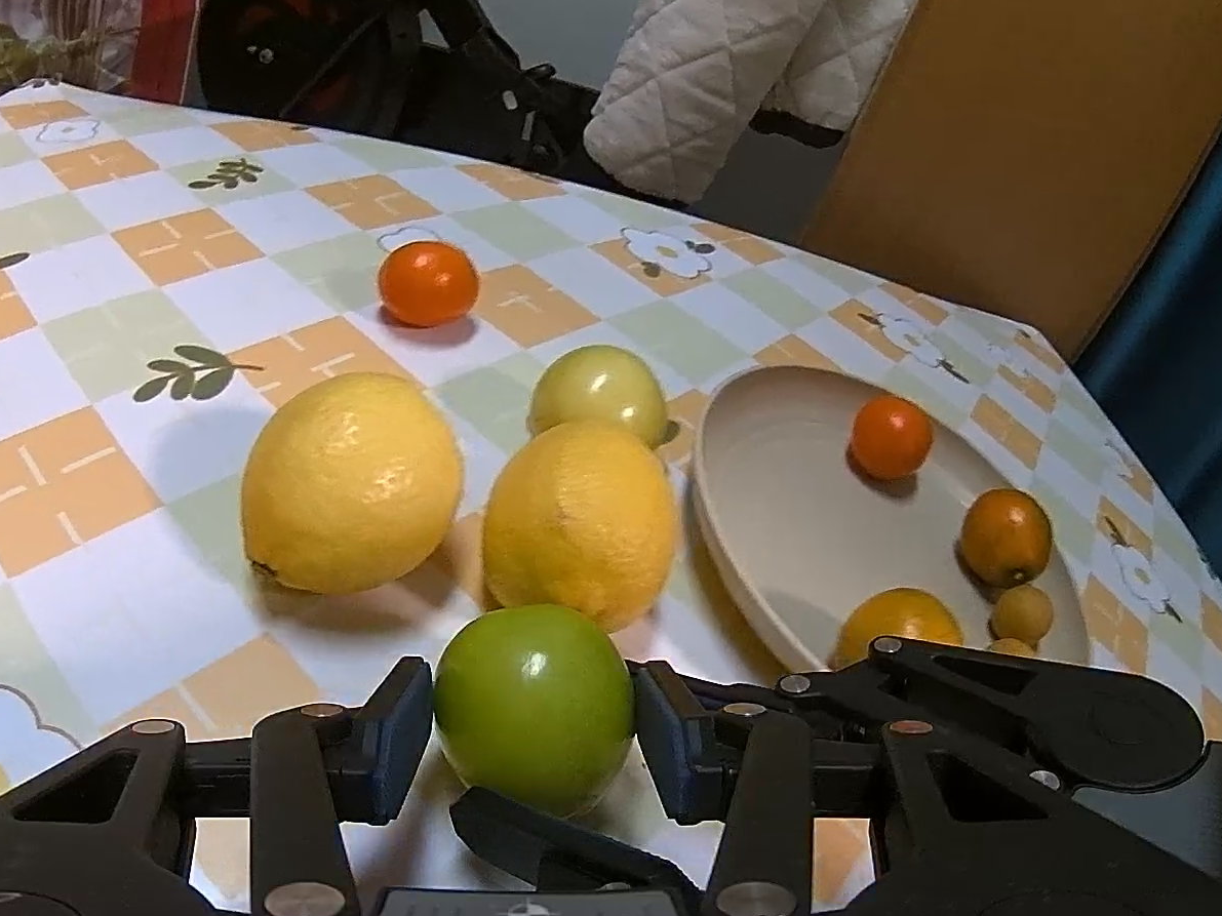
If a torch held at the camera lights two identical objects, which ends up lit more strongly, the lone mandarin near (428, 281) or the green apple?
The green apple
If a lamp at the camera lit two equally pale objects, which would get more light, the green apple or the pale yellow-green fruit near (597, 392)?
The green apple
